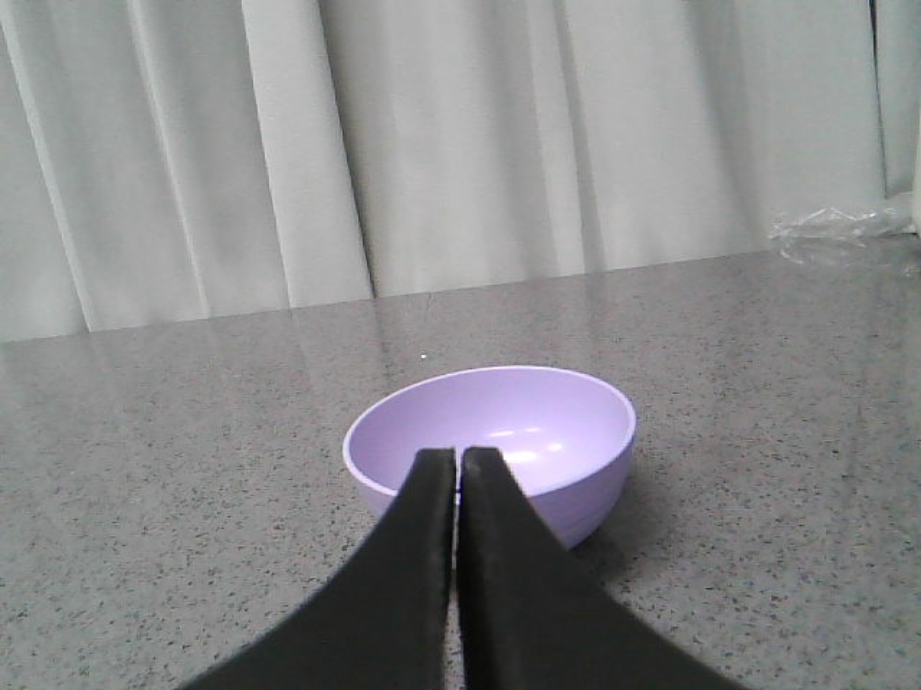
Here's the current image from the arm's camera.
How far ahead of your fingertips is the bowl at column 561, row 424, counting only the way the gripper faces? 0.223 m
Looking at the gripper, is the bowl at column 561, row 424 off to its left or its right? right
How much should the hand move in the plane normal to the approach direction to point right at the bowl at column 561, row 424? 0.055 m right, then 0.111 m down
